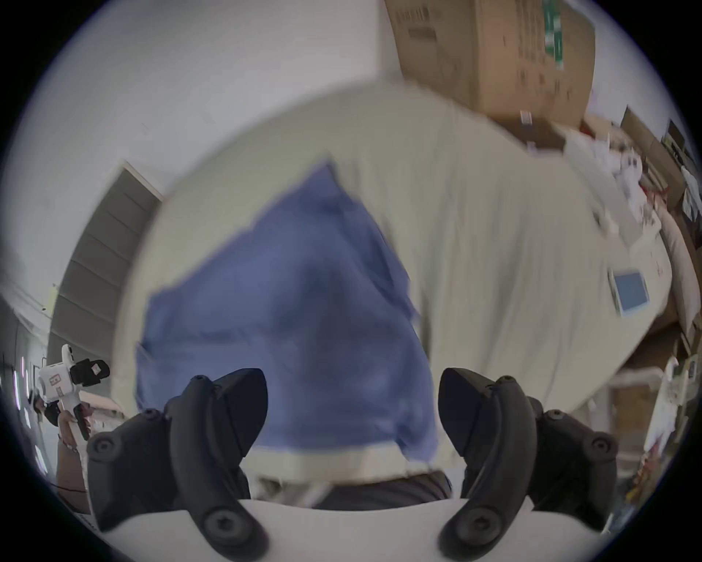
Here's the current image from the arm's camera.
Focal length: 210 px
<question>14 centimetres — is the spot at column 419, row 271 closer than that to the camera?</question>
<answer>No</answer>
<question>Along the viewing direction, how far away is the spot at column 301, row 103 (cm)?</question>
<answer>68.8 centimetres</answer>
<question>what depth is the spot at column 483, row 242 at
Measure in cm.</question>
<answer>24.0 centimetres</answer>
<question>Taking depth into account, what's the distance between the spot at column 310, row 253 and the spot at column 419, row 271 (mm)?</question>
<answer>160 millimetres</answer>
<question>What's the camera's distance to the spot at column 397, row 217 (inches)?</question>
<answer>11.4 inches</answer>
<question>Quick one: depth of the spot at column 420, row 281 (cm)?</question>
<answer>24.6 centimetres</answer>
